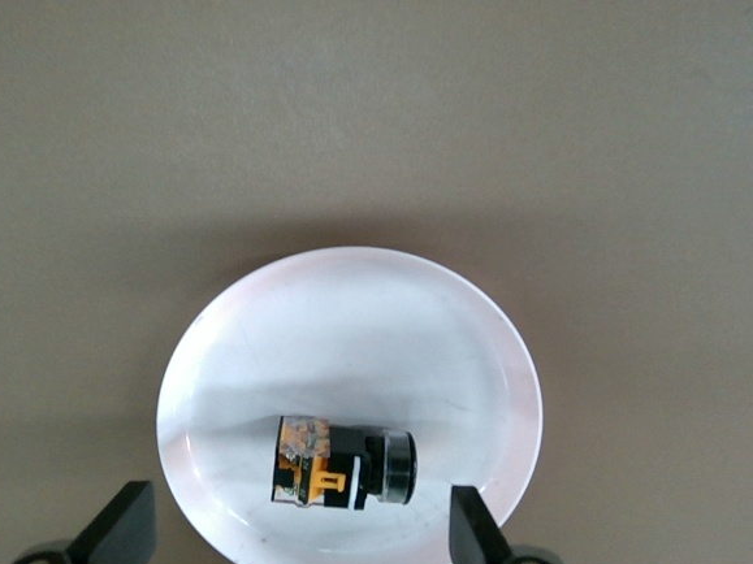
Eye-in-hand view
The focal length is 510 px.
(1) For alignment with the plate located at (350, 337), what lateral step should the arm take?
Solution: 17 mm right
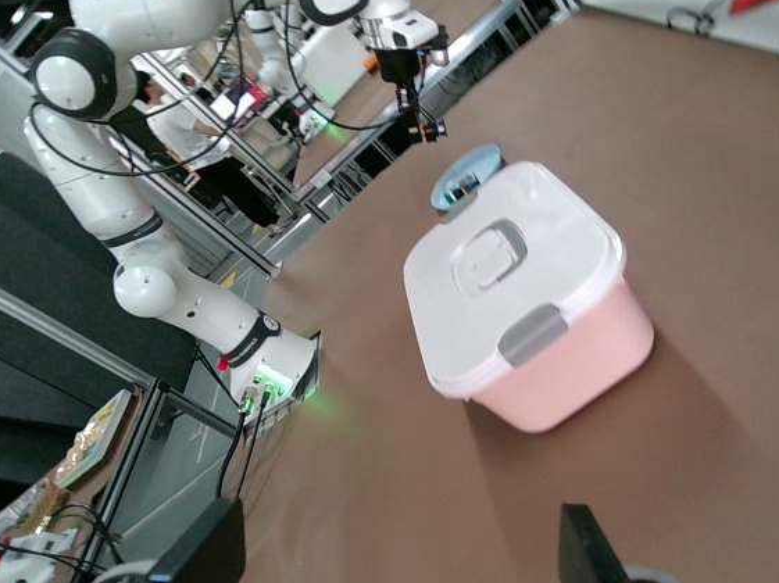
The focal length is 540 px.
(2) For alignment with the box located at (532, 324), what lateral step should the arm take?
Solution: 99 mm right
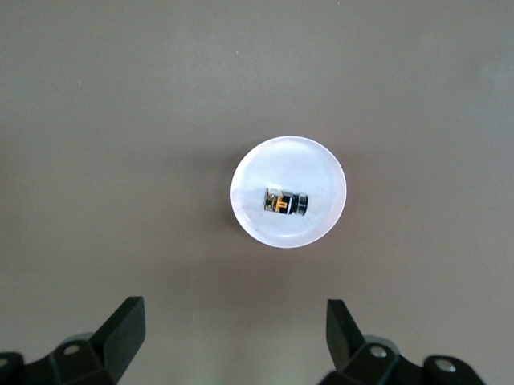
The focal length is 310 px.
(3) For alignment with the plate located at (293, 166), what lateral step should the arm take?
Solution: 70 mm right
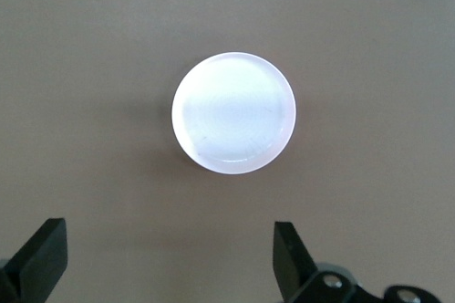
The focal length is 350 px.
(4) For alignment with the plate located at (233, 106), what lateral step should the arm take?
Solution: 72 mm right
